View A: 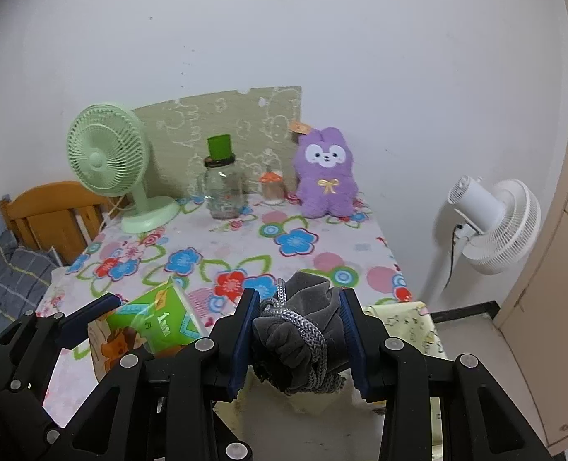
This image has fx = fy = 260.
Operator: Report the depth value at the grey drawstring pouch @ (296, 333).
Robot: 3.5 in
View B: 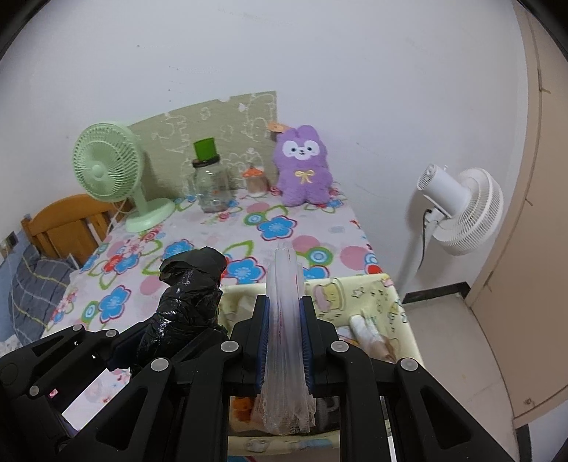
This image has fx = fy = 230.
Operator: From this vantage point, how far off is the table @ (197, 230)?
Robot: 19.8 in
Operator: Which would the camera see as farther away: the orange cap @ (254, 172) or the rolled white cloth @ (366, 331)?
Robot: the orange cap
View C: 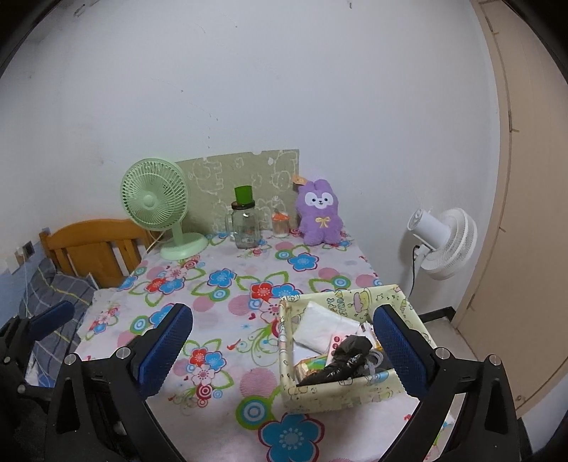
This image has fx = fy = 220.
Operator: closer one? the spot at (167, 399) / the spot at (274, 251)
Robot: the spot at (167, 399)
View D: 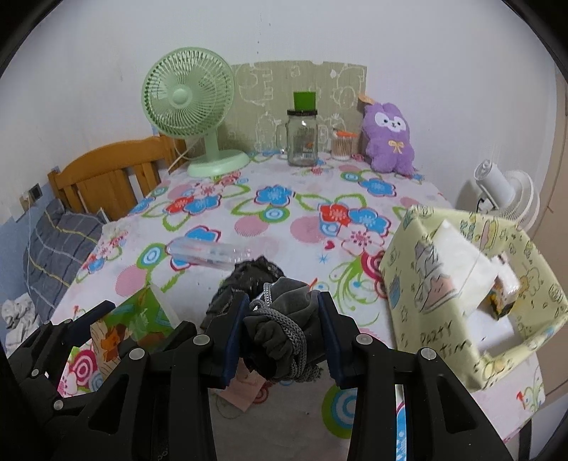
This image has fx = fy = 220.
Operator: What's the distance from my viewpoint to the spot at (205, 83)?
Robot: 12.6 in
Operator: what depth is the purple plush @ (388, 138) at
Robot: 17.6 in
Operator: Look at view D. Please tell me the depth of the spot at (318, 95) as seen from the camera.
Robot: 19.9 in
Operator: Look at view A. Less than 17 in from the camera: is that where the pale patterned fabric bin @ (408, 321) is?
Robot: yes
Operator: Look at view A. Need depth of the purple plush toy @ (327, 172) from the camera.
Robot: 21.0 in
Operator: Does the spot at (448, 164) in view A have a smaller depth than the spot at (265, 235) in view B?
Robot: no
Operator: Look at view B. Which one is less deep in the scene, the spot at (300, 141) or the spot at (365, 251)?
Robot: the spot at (365, 251)
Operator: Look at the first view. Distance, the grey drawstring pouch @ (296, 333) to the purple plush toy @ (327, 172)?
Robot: 19.0 in
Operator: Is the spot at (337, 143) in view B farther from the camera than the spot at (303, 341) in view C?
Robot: yes
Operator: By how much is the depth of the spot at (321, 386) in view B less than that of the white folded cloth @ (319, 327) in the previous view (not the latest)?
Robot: 9.4 in
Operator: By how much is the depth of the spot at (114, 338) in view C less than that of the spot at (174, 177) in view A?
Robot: 13.3 in
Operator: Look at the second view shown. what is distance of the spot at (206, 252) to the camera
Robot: 4.7 in
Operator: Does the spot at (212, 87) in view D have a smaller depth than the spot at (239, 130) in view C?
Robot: yes
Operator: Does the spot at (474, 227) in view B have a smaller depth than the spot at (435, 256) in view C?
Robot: yes
